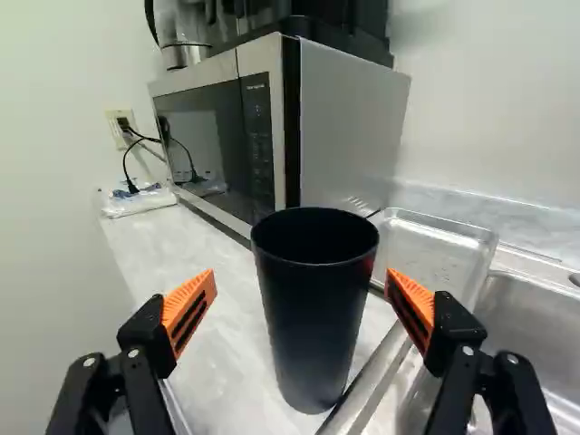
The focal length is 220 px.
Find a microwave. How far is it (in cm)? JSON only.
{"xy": [353, 119], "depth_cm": 35.4}
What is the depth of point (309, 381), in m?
0.17
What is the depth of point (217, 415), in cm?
19.4
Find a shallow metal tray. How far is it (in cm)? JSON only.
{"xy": [439, 249], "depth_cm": 45.0}
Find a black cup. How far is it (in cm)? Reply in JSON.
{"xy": [313, 313], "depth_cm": 13.0}
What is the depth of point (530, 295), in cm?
35.9
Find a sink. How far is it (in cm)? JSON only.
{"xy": [535, 336], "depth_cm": 36.0}
